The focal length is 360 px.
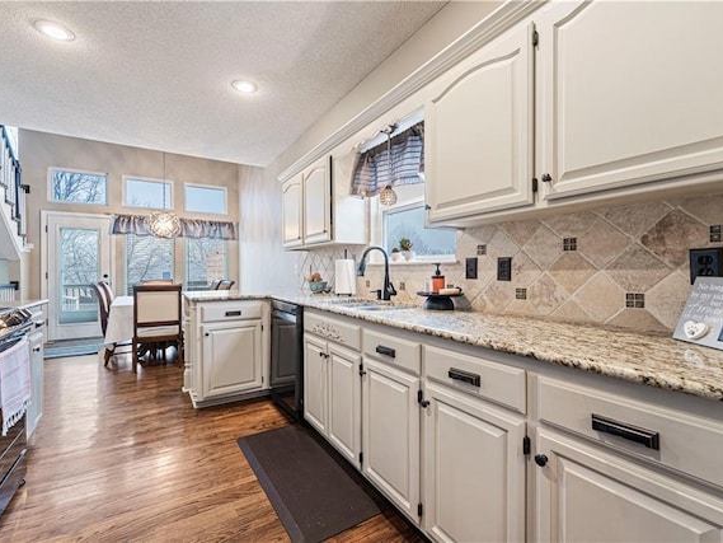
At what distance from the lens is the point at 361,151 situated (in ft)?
9.50

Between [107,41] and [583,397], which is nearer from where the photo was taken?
[583,397]

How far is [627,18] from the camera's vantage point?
1.08 metres

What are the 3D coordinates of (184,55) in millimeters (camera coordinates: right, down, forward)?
(-1216, -1487, 2462)

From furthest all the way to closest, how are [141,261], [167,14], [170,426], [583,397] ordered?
1. [141,261]
2. [170,426]
3. [167,14]
4. [583,397]

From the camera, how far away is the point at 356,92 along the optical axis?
294cm

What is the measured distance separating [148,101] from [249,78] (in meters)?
1.02

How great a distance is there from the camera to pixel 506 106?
4.75 feet

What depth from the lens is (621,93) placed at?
110cm

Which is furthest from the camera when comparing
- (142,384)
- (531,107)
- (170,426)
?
(142,384)

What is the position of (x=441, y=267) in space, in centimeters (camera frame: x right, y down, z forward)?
(49, -2, 220)

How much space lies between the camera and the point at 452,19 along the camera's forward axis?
6.68 feet

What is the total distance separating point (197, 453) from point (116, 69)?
2.75 m

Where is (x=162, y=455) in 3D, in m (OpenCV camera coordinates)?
(-1.23, 1.14, 2.21)

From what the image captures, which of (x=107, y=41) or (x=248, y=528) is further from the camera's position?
(x=107, y=41)

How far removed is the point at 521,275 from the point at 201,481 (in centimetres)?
201

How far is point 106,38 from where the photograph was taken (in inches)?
90.1

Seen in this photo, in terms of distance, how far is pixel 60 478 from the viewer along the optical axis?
197 centimetres

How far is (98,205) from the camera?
5965 mm

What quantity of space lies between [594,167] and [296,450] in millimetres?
2173

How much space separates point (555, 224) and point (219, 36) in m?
2.29

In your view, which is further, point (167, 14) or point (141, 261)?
point (141, 261)

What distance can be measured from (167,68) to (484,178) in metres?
2.46
